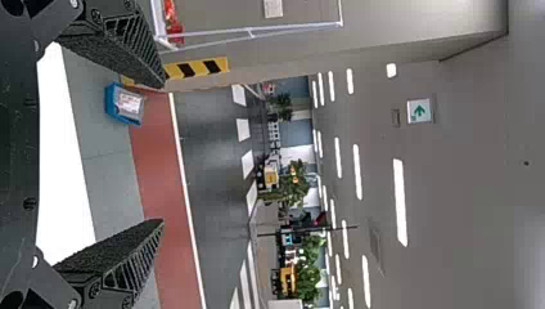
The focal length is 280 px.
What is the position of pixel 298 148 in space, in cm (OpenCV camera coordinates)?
(114.4, -20.2, 1221.0)

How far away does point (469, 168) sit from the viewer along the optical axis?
239.1 centimetres

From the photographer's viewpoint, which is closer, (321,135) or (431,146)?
(431,146)

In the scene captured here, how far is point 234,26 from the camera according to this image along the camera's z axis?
1.930 metres

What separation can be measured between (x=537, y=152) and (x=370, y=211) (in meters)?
4.093

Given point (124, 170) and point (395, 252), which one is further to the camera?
point (395, 252)

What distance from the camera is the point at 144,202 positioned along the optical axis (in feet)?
7.194

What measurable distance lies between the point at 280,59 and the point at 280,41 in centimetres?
12.1

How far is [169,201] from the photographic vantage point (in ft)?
8.602

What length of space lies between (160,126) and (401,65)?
9.821ft

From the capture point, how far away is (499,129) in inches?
79.37

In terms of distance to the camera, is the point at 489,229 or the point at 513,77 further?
the point at 489,229

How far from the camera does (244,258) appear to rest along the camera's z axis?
18.632ft

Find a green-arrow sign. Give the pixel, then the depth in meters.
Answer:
(419, 111), 2.838 meters

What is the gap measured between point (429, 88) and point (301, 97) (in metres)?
9.472

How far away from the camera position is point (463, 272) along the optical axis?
2.654 meters

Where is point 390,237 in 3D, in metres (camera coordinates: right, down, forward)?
(1.968, 1.410, 4.643)

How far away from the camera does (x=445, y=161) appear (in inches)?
109.05
